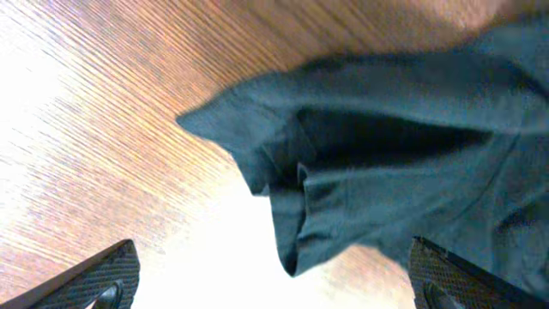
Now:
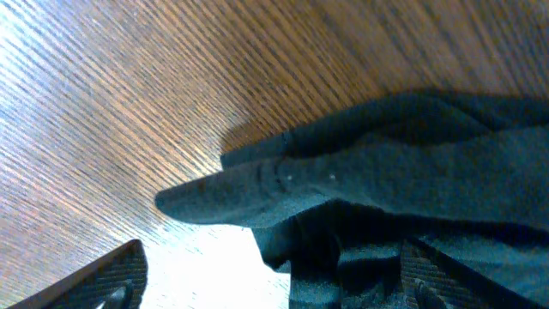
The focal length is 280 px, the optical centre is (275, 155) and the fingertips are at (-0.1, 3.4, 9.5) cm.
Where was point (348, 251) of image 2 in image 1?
[313, 176]
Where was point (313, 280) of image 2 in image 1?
[285, 194]
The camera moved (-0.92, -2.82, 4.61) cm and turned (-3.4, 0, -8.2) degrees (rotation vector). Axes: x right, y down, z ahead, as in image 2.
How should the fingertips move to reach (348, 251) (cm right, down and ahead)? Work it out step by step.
Same point in image 1: (313, 176)
Lens distortion: small
Without the rotation = (313, 176) rotated by (3.4, 0, 8.2) degrees = (311, 165)
Parallax in y = 165 - 251 = -86 px
Pixels from centre = 165 - 155 = 10 px
Depth = (focal length × move down - pixels from centre × move ahead) / parallax = (280 × (-2.82) - 10 × 4.61) / (-86) = (-789.6 - 46.1) / (-86) = -835.7 / (-86) = 9.7 cm
Right of the camera = (x - centre x) × depth / focal length = (348 - 275) × 9.7 / 280 = 2.5 cm
Down from the camera = (y - centre y) × depth / focal length = (251 - 155) × 9.7 / 280 = 3.3 cm
From the fingertips = (right, down, depth) - fingertips = (2.5, 3.3, 9.7) - (-0.1, 3.4, 9.5) = (2.6, -0.1, 0.2) cm
If I closed now, would that point be between the fingertips? maybe
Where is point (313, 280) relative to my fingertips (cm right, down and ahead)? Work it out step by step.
Same point in image 1: (285, 194)
Lens distortion: small
Without the rotation = (285, 194) rotated by (3.4, 0, 8.2) degrees = (280, 178)
Parallax in y = 178 - 280 = -102 px
Pixels from centre = 178 - 155 = 23 px
Depth = (focal length × move down - pixels from centre × move ahead) / parallax = (280 × (-2.82) - 23 × 4.61) / (-102) = (-789.6 - 106.03) / (-102) = -895.63 / (-102) = 8.8 cm
Right of the camera = (x - centre x) × depth / focal length = (313 - 275) × 8.8 / 280 = 1.2 cm
Down from the camera = (y - centre y) × depth / focal length = (280 - 155) × 8.8 / 280 = 3.9 cm
From the fingertips = (right, down, depth) - fingertips = (1.2, 3.9, 8.8) - (-0.1, 3.4, 9.5) = (1.3, 0.5, -0.7) cm
If I closed now, would that point be between the fingertips? yes
